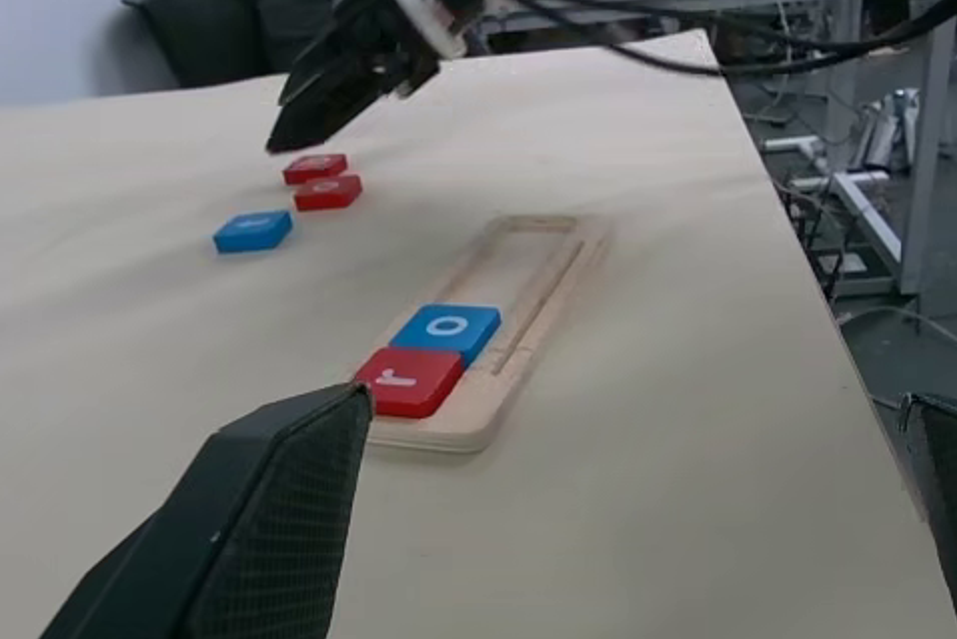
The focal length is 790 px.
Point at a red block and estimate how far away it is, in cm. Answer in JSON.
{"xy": [409, 381], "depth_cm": 23.9}
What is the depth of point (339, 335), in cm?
29.0
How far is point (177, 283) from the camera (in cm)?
35.2
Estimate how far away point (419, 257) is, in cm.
34.5
